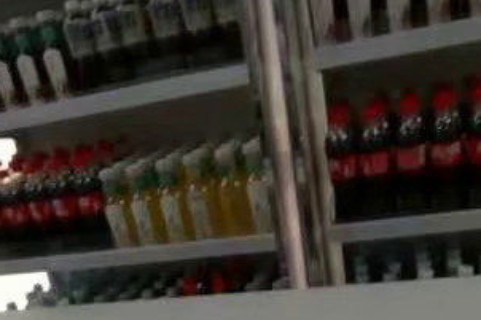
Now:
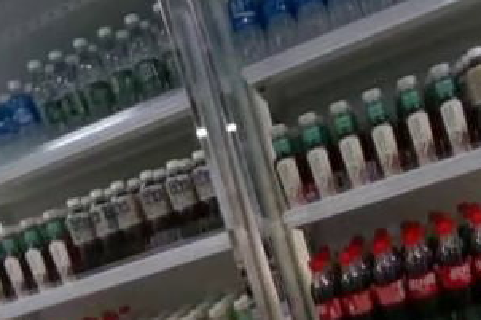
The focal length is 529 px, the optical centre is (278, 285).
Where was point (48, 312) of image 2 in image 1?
[40, 130]
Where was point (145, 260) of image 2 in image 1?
[151, 85]
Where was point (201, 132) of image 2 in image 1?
out of view
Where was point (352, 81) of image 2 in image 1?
out of view
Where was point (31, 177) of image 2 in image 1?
out of view
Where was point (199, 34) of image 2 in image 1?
out of view
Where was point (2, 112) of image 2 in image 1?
out of view
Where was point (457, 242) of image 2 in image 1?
out of view
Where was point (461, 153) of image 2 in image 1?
out of view
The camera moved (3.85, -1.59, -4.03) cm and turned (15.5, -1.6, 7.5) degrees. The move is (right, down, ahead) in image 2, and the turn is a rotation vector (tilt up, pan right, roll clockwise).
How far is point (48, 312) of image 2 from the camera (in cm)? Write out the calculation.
In image 1: (40, 130)
Lens distortion: small
Without the rotation = (40, 130) rotated by (-15.5, 1.6, -7.5) degrees = (57, 307)
Disparity in x = 57 - 48 = 9 px, too small to triangulate
Depth ≈ 172.2 cm
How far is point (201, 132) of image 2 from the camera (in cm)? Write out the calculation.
In image 1: out of view, so can't triangulate
Depth ≈ 108.0 cm
